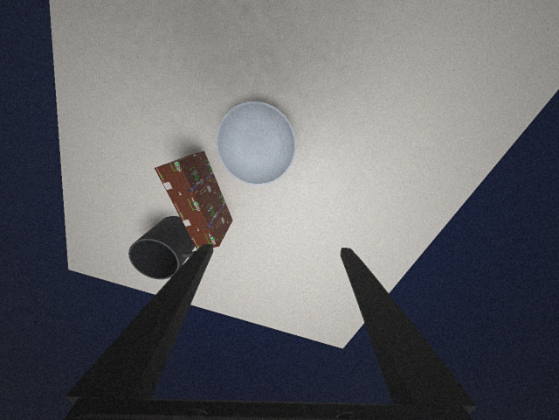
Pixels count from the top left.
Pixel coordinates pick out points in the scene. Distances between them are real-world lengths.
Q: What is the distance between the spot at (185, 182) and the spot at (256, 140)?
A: ~13 cm
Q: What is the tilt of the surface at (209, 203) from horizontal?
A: ~90 deg
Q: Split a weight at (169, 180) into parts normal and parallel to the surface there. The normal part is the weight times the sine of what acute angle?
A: ~90 deg
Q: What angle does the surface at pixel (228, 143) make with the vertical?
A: ~51 deg
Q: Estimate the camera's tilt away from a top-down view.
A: ~24 deg
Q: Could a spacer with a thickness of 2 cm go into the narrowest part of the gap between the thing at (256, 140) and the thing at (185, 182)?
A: Yep
